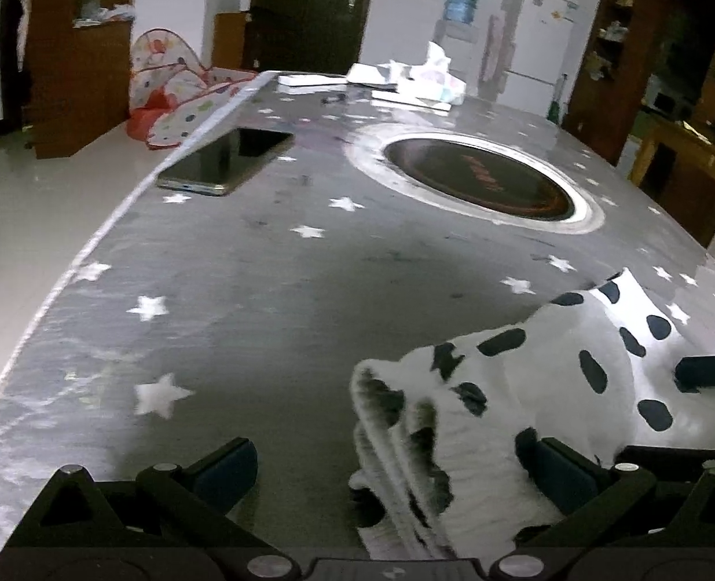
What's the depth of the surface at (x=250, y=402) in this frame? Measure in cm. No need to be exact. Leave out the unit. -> 18
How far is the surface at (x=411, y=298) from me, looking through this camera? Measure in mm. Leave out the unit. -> 258
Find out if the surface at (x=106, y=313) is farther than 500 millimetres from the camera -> no
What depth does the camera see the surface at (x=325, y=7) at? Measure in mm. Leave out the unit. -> 3336
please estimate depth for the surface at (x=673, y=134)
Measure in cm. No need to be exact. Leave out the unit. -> 146
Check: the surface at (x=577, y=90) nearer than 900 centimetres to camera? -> yes
